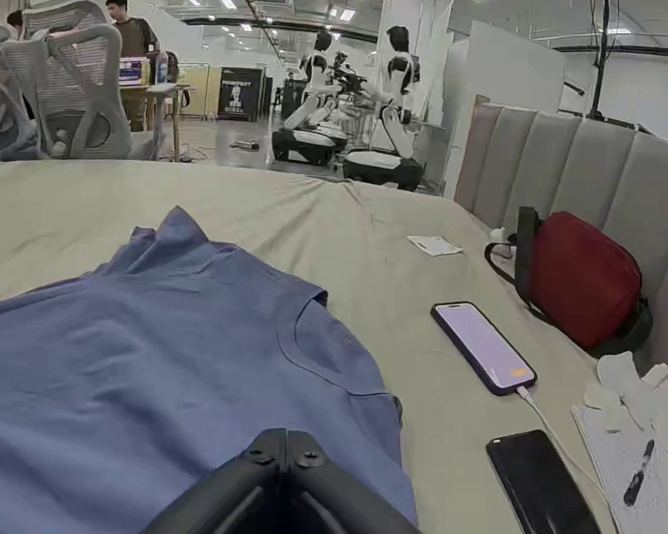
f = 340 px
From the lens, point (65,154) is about 37in away.
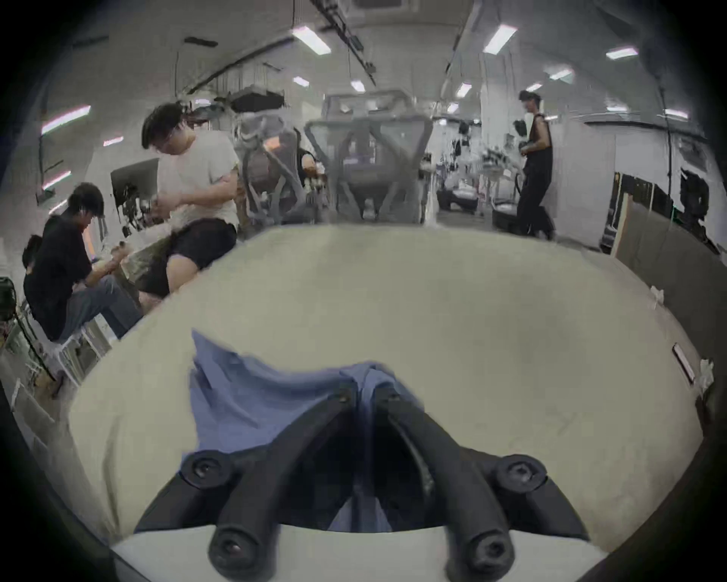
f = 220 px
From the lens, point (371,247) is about 27in away.
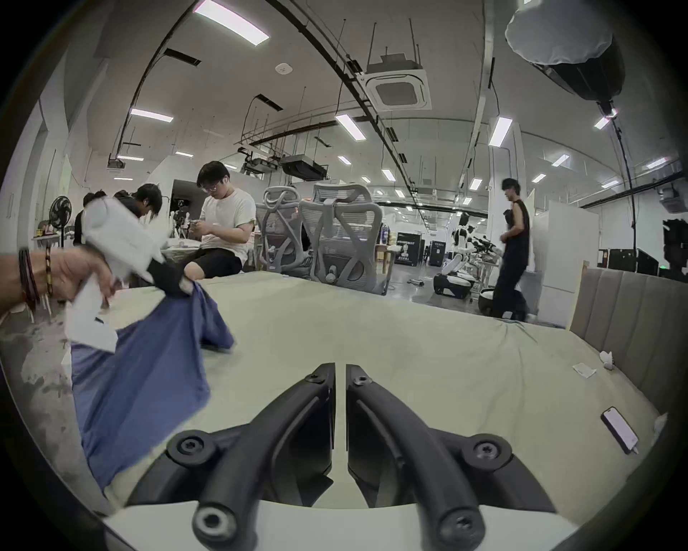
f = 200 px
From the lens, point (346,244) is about 44in away.
